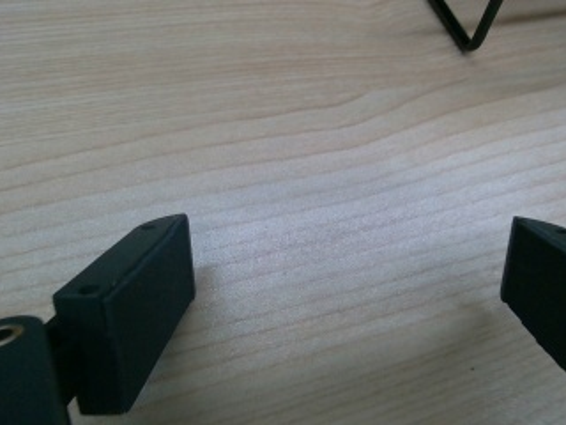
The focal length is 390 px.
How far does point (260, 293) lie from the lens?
0.104 meters

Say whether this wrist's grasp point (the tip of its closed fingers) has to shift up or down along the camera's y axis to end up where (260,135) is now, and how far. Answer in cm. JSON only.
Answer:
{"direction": "up", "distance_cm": 3.3}

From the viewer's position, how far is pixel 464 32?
147mm

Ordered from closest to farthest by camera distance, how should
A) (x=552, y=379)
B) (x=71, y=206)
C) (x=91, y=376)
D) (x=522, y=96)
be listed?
(x=91, y=376), (x=552, y=379), (x=71, y=206), (x=522, y=96)

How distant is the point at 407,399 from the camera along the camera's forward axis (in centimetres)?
9.1

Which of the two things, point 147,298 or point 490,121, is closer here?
point 147,298

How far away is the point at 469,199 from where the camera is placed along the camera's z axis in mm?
116

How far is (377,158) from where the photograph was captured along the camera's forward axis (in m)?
0.123

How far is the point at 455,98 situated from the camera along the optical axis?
136 mm

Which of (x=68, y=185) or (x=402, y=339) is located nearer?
(x=402, y=339)

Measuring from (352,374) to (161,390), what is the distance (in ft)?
0.151

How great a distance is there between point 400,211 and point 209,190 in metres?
0.058

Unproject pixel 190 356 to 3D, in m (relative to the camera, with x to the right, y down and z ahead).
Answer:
(-0.023, 0.036, 0.097)

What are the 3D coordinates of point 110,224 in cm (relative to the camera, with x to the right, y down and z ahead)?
(-4.9, 0.3, 11.3)

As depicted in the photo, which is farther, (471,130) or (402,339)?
(471,130)

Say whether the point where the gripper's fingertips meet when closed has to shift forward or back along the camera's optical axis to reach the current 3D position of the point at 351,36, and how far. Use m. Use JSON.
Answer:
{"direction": "forward", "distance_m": 0.038}

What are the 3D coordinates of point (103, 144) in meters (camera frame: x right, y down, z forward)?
(-0.057, -0.022, 0.126)

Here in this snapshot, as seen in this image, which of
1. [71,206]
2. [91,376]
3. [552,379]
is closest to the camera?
[91,376]

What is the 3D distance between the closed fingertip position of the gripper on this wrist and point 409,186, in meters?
0.028

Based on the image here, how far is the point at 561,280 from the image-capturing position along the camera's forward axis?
0.230 feet

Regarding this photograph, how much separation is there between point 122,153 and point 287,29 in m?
0.079

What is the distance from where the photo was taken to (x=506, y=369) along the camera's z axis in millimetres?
94

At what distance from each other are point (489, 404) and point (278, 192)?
79 millimetres

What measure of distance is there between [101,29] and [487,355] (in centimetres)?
17.0

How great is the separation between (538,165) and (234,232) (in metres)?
0.102

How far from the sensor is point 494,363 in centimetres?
9.4

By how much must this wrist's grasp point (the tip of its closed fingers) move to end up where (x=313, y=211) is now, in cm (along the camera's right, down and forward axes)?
(-0.9, -0.8, 0.2)
